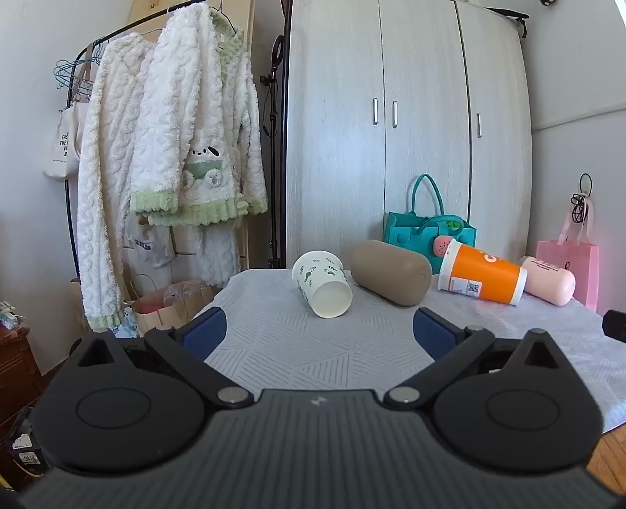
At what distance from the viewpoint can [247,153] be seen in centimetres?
91.1

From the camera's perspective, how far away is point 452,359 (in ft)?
0.235

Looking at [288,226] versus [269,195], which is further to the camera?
[269,195]

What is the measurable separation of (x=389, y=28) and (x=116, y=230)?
117.6 cm

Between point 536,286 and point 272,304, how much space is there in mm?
423

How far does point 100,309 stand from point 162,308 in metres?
0.292

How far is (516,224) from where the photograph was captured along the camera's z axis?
1.037 meters

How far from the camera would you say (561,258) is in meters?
0.748

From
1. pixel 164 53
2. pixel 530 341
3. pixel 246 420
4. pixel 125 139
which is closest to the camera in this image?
pixel 246 420

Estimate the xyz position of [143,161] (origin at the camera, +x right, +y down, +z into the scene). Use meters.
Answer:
(-0.380, -0.175, 0.543)

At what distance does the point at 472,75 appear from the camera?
2.975 feet

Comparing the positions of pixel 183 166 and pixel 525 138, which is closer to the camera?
pixel 183 166

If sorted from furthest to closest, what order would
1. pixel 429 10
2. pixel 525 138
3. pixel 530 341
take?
1. pixel 525 138
2. pixel 429 10
3. pixel 530 341

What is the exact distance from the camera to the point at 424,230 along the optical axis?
2.700 ft

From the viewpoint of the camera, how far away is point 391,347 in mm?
282

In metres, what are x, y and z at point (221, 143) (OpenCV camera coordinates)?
(-0.241, -0.248, 0.687)

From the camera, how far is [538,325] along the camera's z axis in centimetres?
29.6

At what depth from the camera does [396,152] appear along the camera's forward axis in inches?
38.36

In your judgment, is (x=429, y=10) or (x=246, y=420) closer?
(x=246, y=420)

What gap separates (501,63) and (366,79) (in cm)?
64.4

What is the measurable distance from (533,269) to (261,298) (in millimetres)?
441

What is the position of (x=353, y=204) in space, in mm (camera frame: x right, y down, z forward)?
(129, -130, 1010)

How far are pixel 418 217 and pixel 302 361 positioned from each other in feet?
2.636
